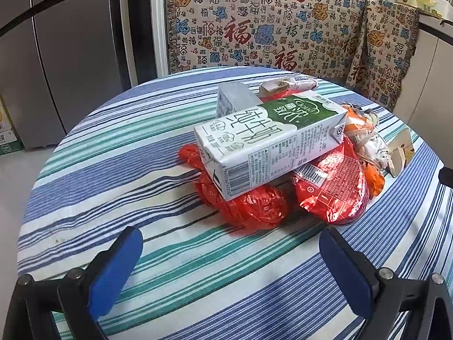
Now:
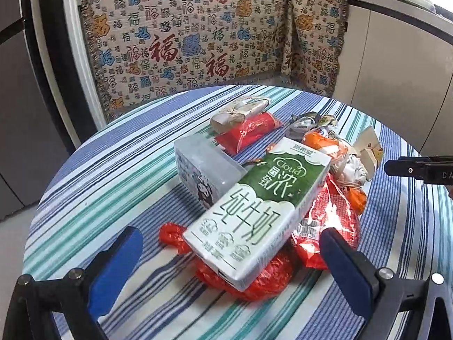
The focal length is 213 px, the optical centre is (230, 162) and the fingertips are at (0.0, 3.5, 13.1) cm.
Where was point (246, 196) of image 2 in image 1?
[258, 114]
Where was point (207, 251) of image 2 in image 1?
[208, 141]
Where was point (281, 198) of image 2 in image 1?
[289, 122]
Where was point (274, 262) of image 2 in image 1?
[269, 192]
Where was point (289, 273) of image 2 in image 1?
[282, 213]
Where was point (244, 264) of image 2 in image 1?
[234, 153]
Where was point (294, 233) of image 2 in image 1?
[297, 173]
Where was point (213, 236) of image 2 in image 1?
[219, 132]
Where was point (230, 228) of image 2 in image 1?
[235, 131]
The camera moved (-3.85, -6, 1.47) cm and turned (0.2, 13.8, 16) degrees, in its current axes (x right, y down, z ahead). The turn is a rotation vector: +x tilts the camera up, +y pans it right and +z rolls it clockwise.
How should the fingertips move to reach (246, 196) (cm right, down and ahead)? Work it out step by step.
Same point in image 1: (258, 114)
Lens distortion: small
With the camera's turn undone = (258, 114) rotated by (-0.2, -13.8, -16) degrees = (193, 116)
Disparity in y = 116 - 196 = -80 px
Pixels from centre = 116 - 162 = -46 px
Depth = (focal length × move down - pixels from centre × move ahead) / disparity = (213 × (-6) - (-46) × 1.47) / (-80) = (-1278 - (-67.62)) / (-80) = -1210.38 / (-80) = 15.1 cm
Right of the camera = (x - centre x) × depth / focal length = (246 - 230) × 15.1 / 213 = 1.1 cm
Down from the camera = (y - centre y) × depth / focal length = (196 - 162) × 15.1 / 213 = 2.4 cm
From the fingertips = (right, down, depth) - fingertips = (1.1, 2.4, 15.1) - (0.0, 3.5, 13.1) = (1.1, -1.1, 2.0) cm
Between the fingers? no
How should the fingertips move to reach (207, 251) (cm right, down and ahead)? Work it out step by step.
Same point in image 1: (208, 141)
Lens distortion: small
With the camera's turn undone = (208, 141) rotated by (-0.2, -13.8, -16) degrees = (149, 155)
Disparity in y = 155 - 251 = -96 px
Pixels from centre = 155 - 162 = -7 px
Depth = (focal length × move down - pixels from centre × move ahead) / disparity = (213 × (-6) - (-7) × 1.47) / (-96) = (-1278 - (-10.29)) / (-96) = -1267.71 / (-96) = 13.2 cm
Right of the camera ≈ -1.5 cm
Down from the camera ≈ 5.9 cm
From the fingertips = (right, down, depth) - fingertips = (-1.5, 5.9, 13.2) - (0.0, 3.5, 13.1) = (-1.5, 2.4, 0.1) cm
Between the fingers? no
